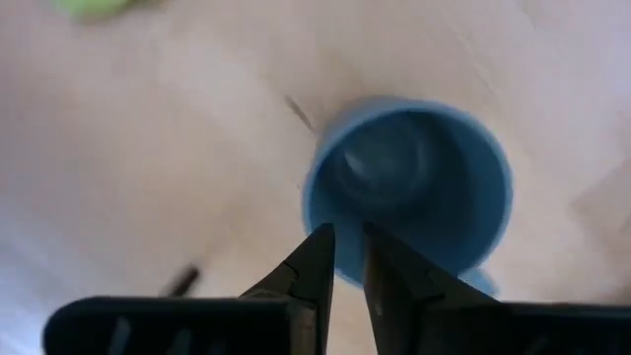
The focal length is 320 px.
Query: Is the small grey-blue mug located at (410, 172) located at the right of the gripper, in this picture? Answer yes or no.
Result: yes
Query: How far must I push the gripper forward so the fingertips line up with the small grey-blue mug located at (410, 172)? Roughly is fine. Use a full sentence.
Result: Along the tool axis, the small grey-blue mug located at (410, 172) sits beyond the tool tip by 11 cm.
